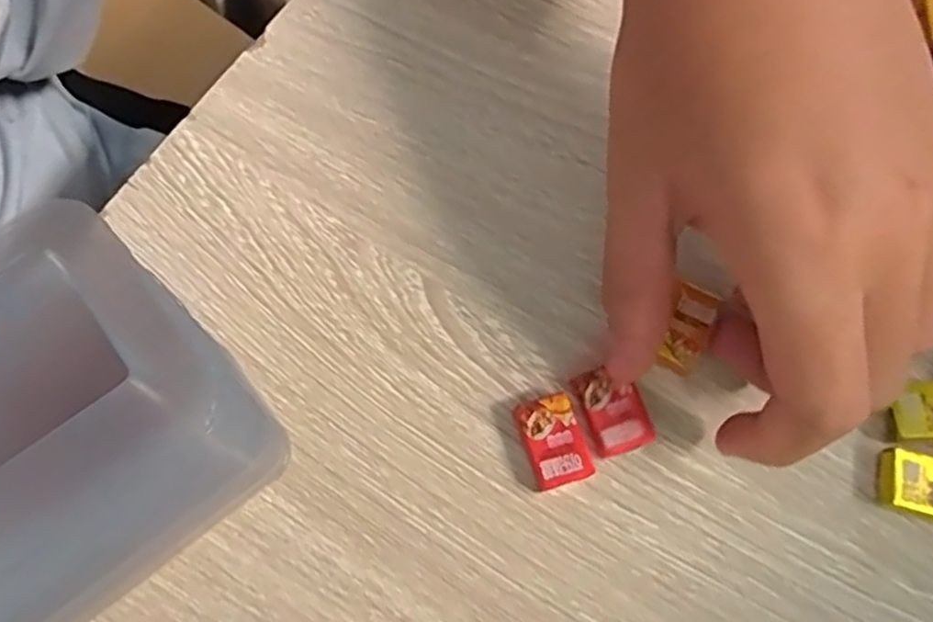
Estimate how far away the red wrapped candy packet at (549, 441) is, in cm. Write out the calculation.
Opposite edges: (538, 396), (569, 484)
Physical size ≈ 2.8 cm
Size in pixels = √((569 − 538)² + (484 − 396)²) = 93 px
Focal length ≈ 710 px
Distance = focal length × physical size / size in pixels = 710 × 2.8 / 93 = 21.4 cm
